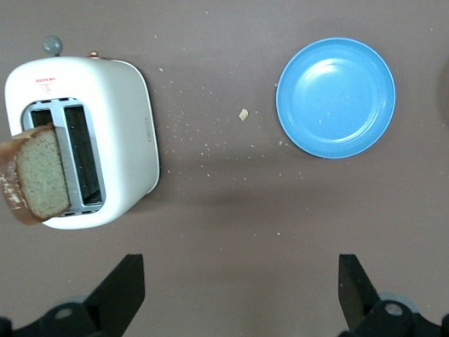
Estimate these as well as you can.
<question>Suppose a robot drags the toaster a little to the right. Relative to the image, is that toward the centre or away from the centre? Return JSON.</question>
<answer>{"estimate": "toward the centre"}</answer>
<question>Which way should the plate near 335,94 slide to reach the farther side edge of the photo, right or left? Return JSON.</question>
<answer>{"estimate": "left"}</answer>
